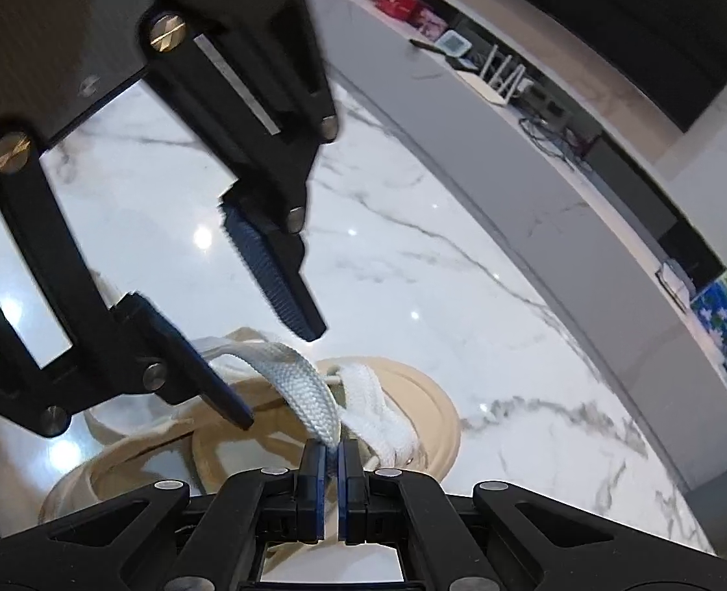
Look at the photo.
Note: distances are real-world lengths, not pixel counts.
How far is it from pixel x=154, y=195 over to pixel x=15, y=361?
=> 321 mm
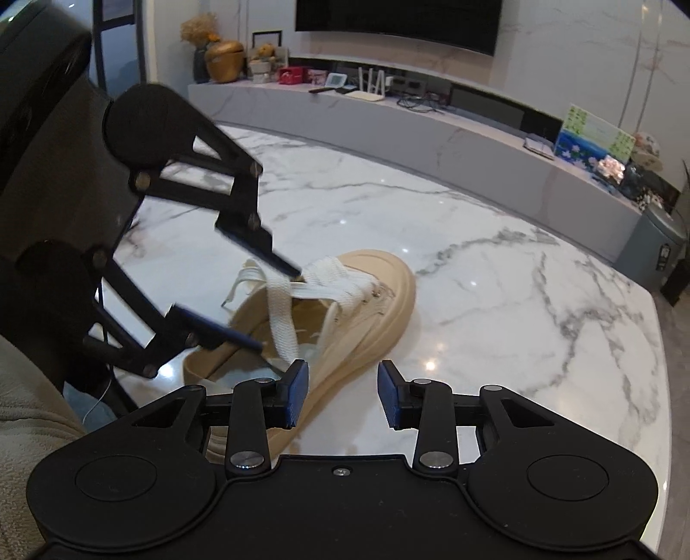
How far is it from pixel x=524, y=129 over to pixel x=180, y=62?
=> 2650 mm
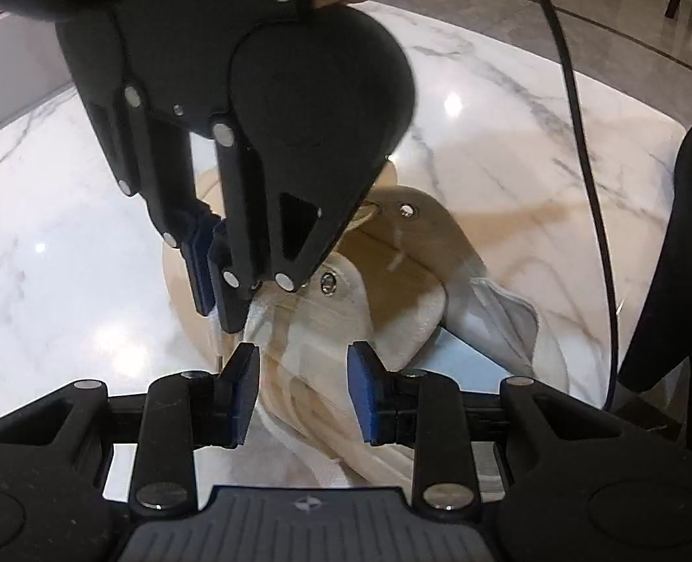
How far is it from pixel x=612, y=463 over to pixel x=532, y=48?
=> 1630 mm
